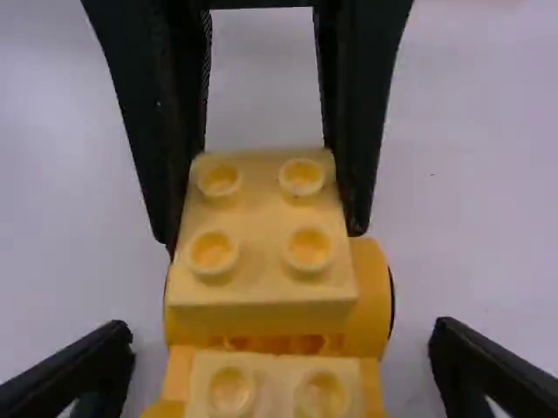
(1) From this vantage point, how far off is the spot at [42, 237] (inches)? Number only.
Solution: 4.9
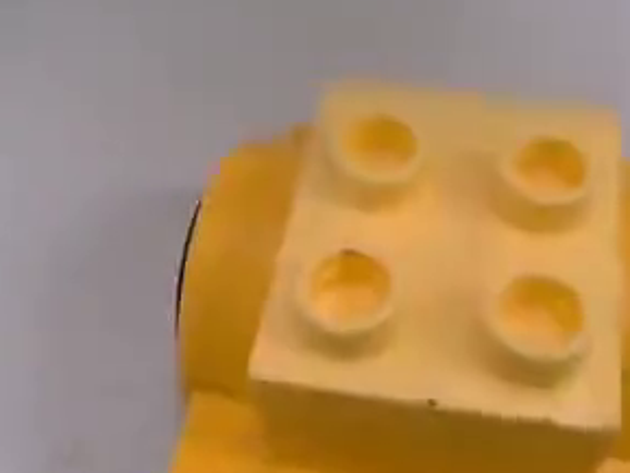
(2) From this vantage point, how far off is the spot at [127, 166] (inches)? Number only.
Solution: 5.5
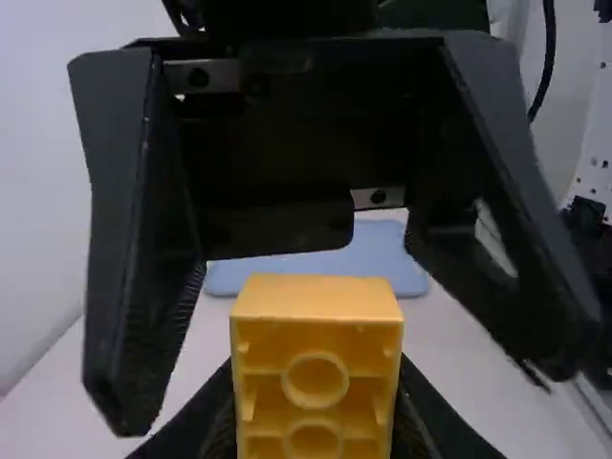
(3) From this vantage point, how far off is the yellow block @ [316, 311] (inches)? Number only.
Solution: 2.9
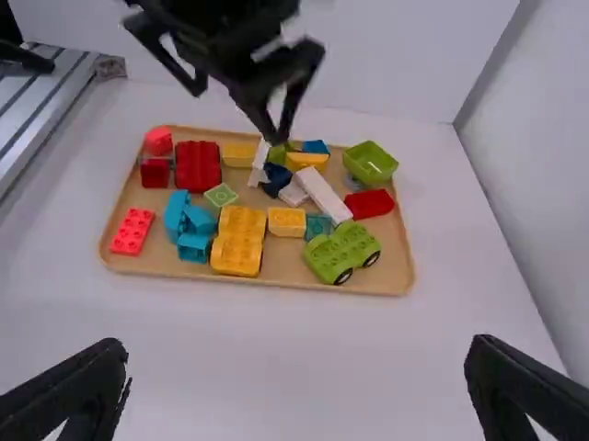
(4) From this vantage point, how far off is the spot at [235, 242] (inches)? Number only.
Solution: 16.7
